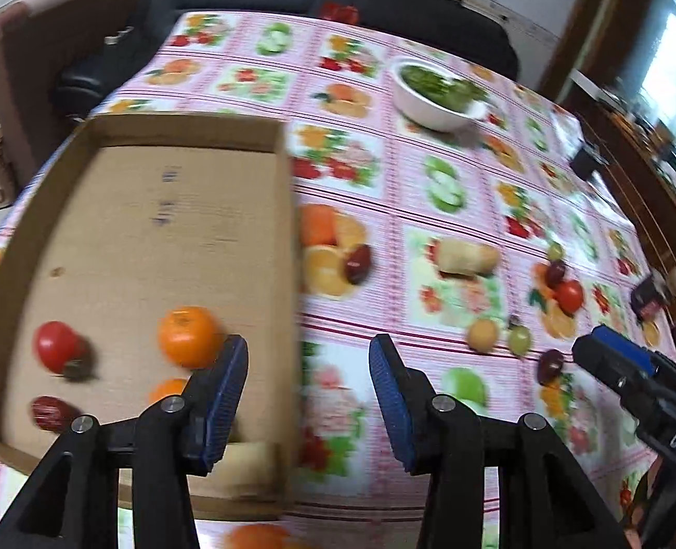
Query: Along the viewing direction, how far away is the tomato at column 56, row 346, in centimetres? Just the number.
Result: 12.5
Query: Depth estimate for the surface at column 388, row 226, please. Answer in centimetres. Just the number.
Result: 27.6
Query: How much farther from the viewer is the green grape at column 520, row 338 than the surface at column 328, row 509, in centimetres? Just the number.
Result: 7.6
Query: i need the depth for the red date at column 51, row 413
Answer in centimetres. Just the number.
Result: 11.2
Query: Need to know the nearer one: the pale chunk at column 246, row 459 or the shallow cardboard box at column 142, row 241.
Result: pale chunk
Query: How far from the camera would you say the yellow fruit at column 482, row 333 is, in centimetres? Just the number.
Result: 21.6
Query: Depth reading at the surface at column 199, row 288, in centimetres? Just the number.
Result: 19.8
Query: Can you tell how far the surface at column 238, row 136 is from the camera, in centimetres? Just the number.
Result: 26.9
